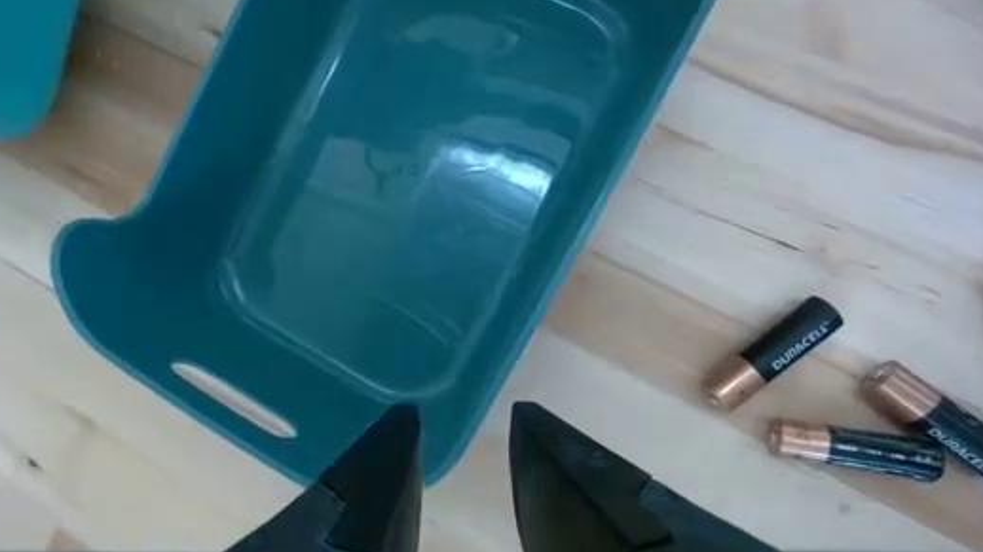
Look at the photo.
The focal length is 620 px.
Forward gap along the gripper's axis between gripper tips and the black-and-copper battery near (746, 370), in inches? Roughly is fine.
4
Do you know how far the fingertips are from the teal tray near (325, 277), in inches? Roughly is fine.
6
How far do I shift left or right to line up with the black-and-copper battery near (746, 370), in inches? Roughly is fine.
4 right
